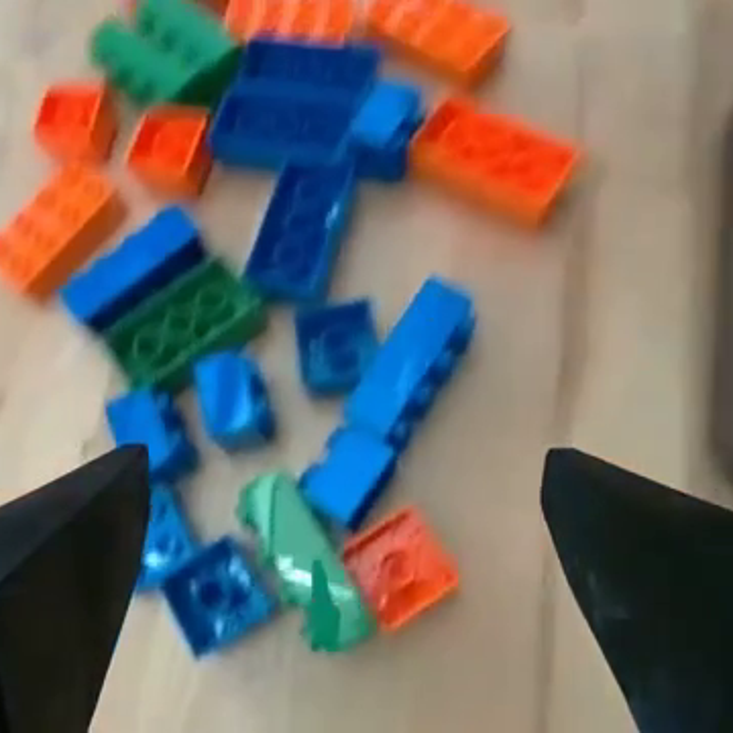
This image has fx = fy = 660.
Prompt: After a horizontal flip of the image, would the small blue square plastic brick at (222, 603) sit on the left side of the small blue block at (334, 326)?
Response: No.

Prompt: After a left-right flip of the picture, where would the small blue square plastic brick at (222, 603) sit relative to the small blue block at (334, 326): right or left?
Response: Right.

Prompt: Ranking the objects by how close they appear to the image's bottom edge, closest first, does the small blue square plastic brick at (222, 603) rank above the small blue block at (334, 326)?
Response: Yes.

